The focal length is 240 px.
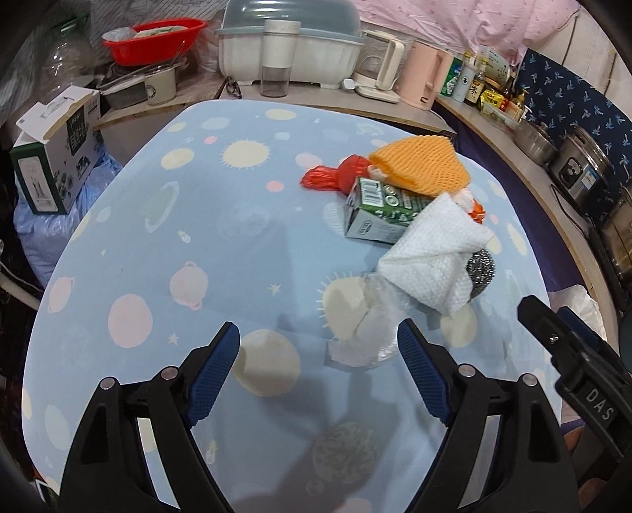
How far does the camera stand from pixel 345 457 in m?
0.128

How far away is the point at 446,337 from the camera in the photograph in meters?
0.193

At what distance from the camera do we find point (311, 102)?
502 mm

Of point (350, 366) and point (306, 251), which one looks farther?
point (306, 251)

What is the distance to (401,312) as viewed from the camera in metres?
0.192

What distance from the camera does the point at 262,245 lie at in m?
0.213

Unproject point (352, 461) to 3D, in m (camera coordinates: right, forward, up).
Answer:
(0.026, 0.127, -0.148)

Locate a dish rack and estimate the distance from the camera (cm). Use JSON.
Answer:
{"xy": [324, 58], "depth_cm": 48.3}

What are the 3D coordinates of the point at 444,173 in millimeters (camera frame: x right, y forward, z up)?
(139, 228, 90)

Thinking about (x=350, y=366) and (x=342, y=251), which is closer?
(x=350, y=366)

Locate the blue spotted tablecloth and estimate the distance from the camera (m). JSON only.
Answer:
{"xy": [190, 221], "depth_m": 0.214}

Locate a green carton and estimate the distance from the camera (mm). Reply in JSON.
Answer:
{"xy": [379, 209], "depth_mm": 200}

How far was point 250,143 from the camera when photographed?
0.302 meters

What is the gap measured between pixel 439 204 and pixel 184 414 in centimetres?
22.5

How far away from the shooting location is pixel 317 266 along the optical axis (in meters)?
0.211

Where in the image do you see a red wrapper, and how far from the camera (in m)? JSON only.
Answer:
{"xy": [331, 175], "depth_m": 0.253}

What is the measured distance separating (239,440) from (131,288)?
0.151 metres

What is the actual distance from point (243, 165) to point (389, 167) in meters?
0.172

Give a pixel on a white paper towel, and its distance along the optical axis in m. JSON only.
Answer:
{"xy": [430, 261], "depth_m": 0.185}

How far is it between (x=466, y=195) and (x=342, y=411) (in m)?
0.256

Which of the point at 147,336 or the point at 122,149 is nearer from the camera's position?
the point at 147,336

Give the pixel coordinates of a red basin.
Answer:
[154, 40]

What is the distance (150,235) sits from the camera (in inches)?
7.74
